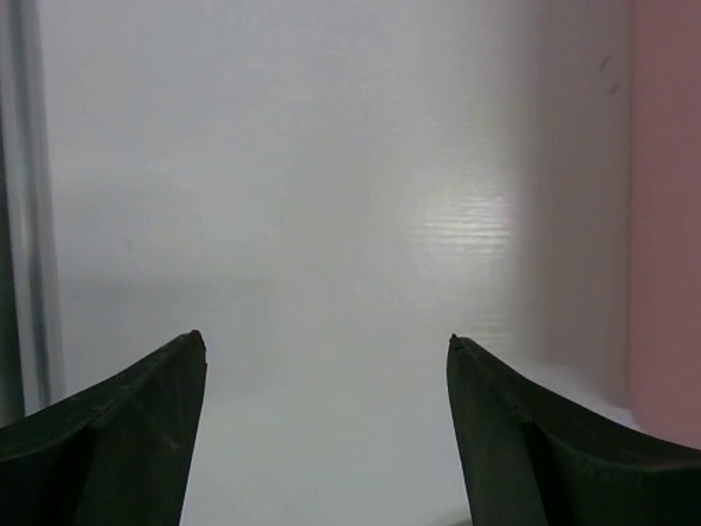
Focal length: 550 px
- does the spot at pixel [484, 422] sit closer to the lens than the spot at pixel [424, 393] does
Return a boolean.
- true
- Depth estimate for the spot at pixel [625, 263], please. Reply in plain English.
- The depth of the spot at pixel [625, 263] is 14.0 inches.
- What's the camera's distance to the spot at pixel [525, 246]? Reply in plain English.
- The z-distance from the camera to the spot at pixel [525, 246] is 13.8 inches.
